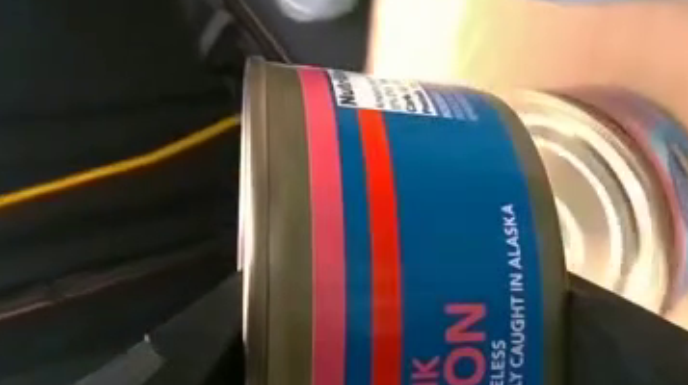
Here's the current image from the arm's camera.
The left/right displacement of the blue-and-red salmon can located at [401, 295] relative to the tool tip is 0.3 cm to the left.
